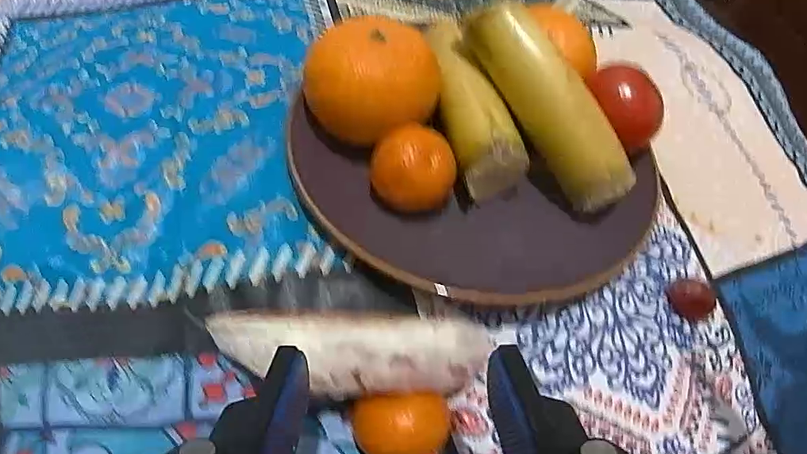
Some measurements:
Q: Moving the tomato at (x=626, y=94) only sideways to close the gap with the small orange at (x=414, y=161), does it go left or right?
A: Left
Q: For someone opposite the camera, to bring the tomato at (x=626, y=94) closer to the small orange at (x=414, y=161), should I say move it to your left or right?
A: Right
